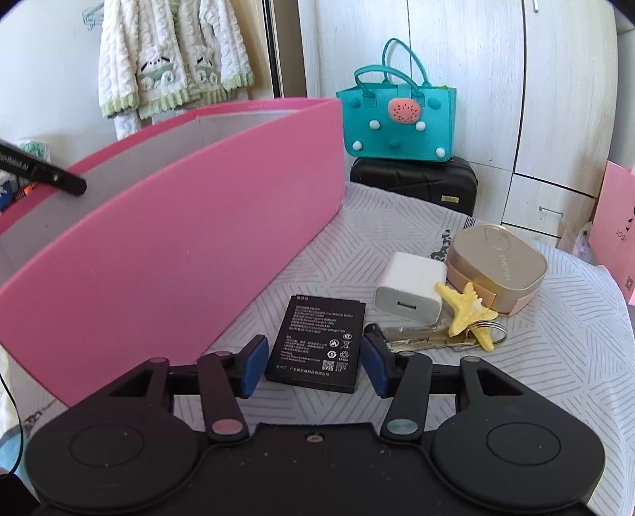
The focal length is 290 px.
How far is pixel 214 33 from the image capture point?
77.3 cm

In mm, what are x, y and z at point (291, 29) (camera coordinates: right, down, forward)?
(-88, -995, 887)

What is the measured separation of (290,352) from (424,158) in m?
0.72

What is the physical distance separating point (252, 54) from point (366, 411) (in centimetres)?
126.1

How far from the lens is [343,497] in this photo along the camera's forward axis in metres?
0.04

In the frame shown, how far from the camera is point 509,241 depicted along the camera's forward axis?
0.20 m

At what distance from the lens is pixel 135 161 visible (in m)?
0.27

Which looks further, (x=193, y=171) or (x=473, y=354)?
(x=473, y=354)

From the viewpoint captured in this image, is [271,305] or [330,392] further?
[271,305]

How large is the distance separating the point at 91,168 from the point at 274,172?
0.693 ft

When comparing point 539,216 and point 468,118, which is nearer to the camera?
point 468,118

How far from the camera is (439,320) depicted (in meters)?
0.18

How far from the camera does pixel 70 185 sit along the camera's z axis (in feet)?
0.65

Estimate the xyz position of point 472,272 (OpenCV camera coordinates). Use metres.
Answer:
(0.108, -0.002, 0.181)

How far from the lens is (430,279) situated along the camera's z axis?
0.18m

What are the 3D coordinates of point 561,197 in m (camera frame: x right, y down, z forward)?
(0.838, -0.261, 0.708)

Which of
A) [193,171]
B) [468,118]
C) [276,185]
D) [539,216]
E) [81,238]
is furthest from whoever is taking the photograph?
[539,216]

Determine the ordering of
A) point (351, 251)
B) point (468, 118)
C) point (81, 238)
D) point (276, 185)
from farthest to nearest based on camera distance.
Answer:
point (468, 118) > point (351, 251) > point (276, 185) > point (81, 238)

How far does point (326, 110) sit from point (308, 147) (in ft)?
0.13

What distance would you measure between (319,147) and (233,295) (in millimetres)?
131

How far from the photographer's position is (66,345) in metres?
0.09

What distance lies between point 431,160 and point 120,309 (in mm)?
789

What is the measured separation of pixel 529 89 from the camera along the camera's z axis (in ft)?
1.84
